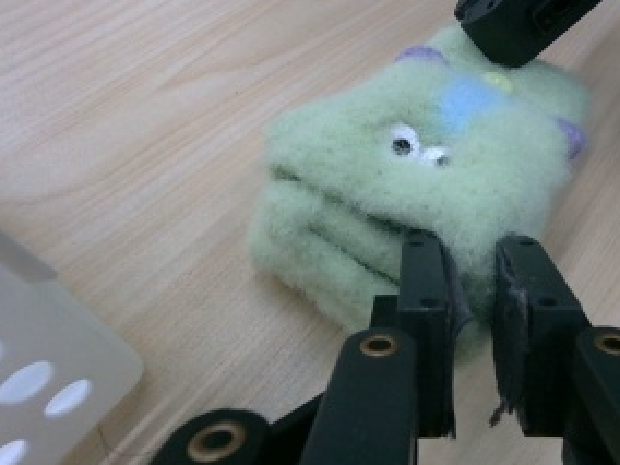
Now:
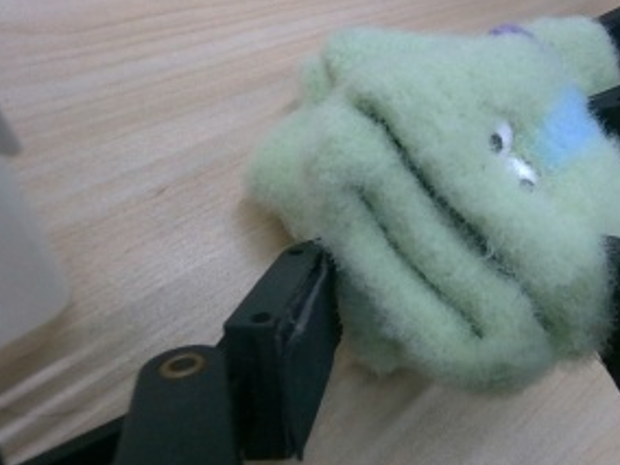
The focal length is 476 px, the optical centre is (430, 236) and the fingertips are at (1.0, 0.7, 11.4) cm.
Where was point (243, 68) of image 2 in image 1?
[229, 159]
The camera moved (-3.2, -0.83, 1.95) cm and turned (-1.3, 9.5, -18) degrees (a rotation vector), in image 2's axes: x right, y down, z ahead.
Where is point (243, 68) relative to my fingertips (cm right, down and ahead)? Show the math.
In image 1: (229, 159)
Lens distortion: small
With the camera's turn undone = (229, 159) rotated by (1.3, -9.5, 18) degrees = (168, 64)
Disparity in x = 168 - 243 = -75 px
Pixels from centre = 168 - 430 = -262 px
Depth = (focal length * move right - pixels from centre * move ahead) / disparity = (476 * (-3.2) - (-262) * 1.95) / (-75) = (-1523.2 - (-510.9)) / (-75) = -1012.3 / (-75) = 13.5 cm
Right of the camera = (x - centre x) * depth / focal length = (243 - 430) * 13.5 / 476 = -5.3 cm
Down from the camera = (y - centre y) * depth / focal length = (68 - 236) * 13.5 / 476 = -4.8 cm
From the fingertips = (right, down, depth) - fingertips = (-5.3, -4.8, 13.5) - (1.0, 0.7, 11.4) = (-6.3, -5.5, 2.1) cm
If I closed now, would that point be between the fingertips? no
